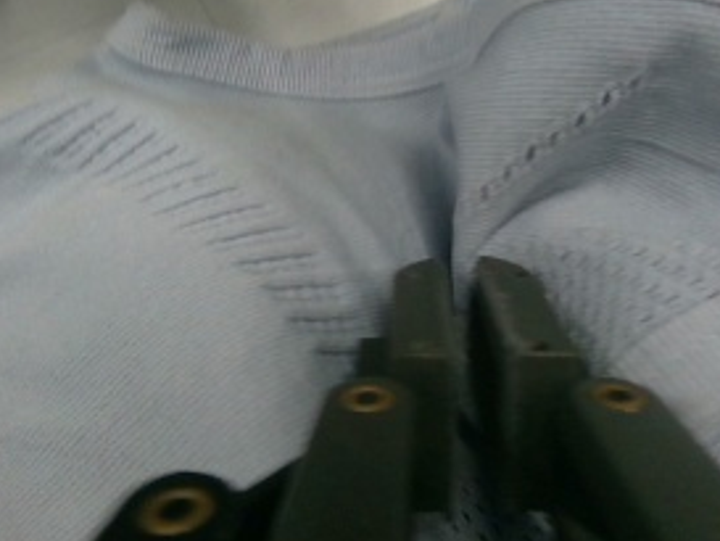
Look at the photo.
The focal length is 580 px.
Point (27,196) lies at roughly 15 cm from the camera.
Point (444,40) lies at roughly 16 cm from the camera.
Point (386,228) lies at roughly 13 cm from the camera.
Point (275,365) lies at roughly 11 cm from the camera.
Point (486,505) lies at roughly 9 cm from the camera.
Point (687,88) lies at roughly 10 cm from the camera.
